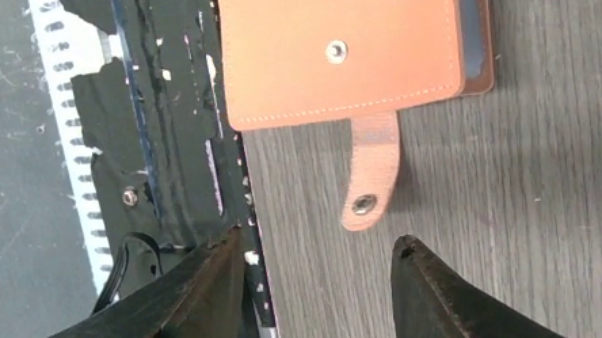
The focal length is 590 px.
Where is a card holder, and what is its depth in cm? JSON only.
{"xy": [355, 19], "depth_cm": 20.5}
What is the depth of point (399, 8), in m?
0.20
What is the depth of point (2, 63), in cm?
34.8
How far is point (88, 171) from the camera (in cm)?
33.9
